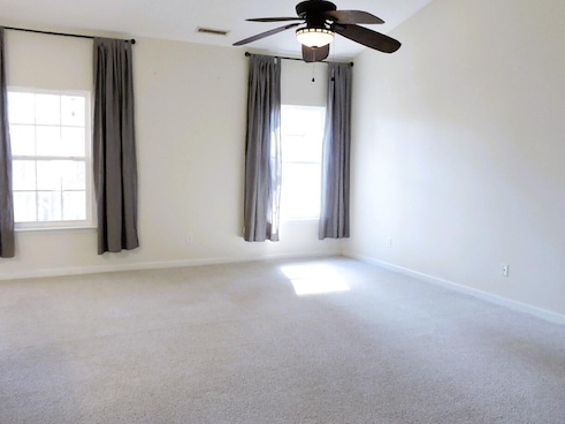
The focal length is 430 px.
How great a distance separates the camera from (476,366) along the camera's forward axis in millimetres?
2860

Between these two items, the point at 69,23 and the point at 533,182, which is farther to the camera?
the point at 69,23

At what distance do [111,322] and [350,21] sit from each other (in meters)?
2.86

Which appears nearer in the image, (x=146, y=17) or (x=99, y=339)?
(x=99, y=339)

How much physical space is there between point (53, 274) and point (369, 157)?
13.9ft

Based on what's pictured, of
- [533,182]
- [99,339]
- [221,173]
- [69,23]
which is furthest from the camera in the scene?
[221,173]

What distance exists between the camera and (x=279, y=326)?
3459 mm

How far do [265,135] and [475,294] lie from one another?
3.12 metres

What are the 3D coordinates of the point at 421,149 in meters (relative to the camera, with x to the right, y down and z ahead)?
(1.60, -0.73, 5.08)

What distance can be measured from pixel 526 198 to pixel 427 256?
4.46ft

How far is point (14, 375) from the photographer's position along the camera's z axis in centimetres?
254

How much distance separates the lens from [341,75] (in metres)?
6.12

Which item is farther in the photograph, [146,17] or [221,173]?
[221,173]

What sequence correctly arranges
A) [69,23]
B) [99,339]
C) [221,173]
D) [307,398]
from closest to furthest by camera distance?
1. [307,398]
2. [99,339]
3. [69,23]
4. [221,173]

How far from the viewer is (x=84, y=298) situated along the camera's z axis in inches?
160

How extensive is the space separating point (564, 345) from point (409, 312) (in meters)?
1.14

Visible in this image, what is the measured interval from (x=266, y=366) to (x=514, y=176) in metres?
2.88

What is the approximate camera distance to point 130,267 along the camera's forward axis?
5254mm

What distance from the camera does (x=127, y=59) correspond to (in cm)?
494

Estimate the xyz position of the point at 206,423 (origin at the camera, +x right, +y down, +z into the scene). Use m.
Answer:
(-0.38, 1.04, 2.13)

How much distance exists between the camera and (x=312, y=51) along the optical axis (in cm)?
316

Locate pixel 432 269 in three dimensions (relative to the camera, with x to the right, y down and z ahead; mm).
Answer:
(1692, 646, 5002)

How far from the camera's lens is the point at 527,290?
3.99m
